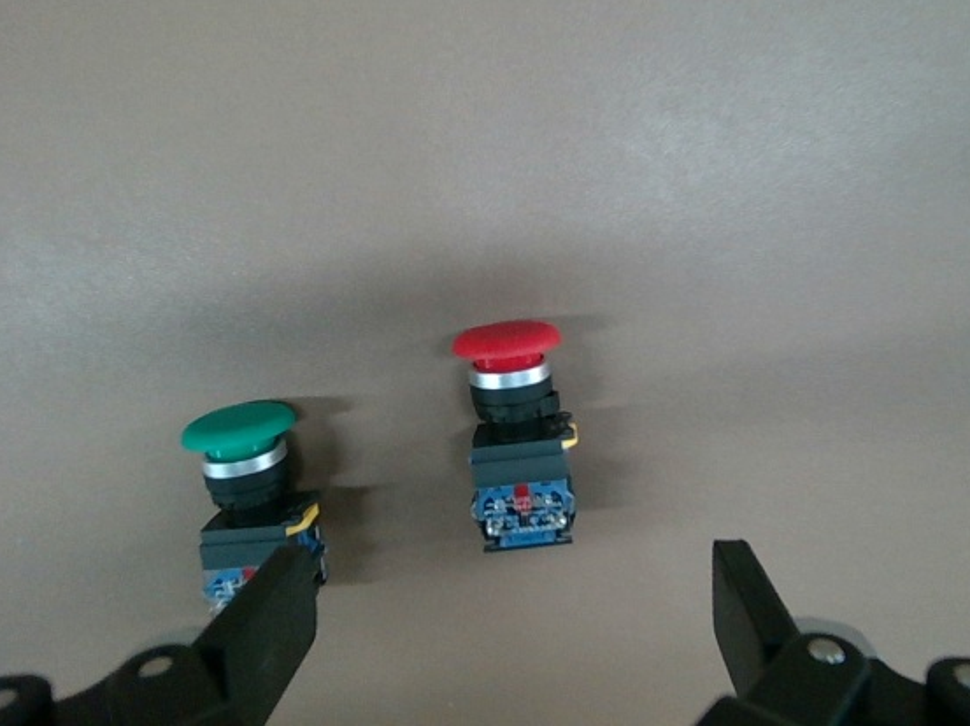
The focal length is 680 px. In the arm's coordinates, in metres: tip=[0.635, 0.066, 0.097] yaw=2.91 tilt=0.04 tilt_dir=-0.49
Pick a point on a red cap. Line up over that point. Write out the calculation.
Red cap: pixel (502, 348)
Going straight down, the gripper lands at: (534, 455)
Gap right in the image ≈ -0.009 m
Gap up in the image ≈ 0.039 m
Image right, in the arm's axes = (cos(yaw), sin(yaw)) = (cos(2.91), sin(2.91)) = (-0.973, 0.230)
Image up, in the arm's axes = (-sin(yaw), cos(yaw)) = (-0.230, -0.973)
Move = gap right · image right + gap up · image up = -0.009 · (-0.973, 0.230) + 0.039 · (-0.230, -0.973) = (0.000, -0.040) m
Target = tip + move = (0.635, 0.066) + (0.000, -0.040) = (0.635, 0.026) m
Length of the move = √(0.000² + (-0.040)²) = 0.040 m
Lined up to begin with (within 0.02 m)? 0.040 ≥ 0.02, so no
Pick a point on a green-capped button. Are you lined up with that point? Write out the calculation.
Green-capped button: pixel (241, 432)
Going straight down, the gripper lands at: (534, 455)
Gap right in the image ≈ -0.102 m
Gap up in the image ≈ 0.010 m
Image right, in the arm's axes = (cos(yaw), sin(yaw)) = (cos(2.91), sin(2.91)) = (-0.973, 0.230)
Image up, in the arm's axes = (-sin(yaw), cos(yaw)) = (-0.230, -0.973)
Move = gap right · image right + gap up · image up = -0.102 · (-0.973, 0.230) + 0.010 · (-0.230, -0.973) = (0.097, -0.033) m
Target = tip + move = (0.635, 0.066) + (0.097, -0.033) = (0.732, 0.033) m
Length of the move = √(0.097² + (-0.033)²) = 0.102 m
Lined up (within 0.02 m)? 0.102 ≥ 0.02, so no
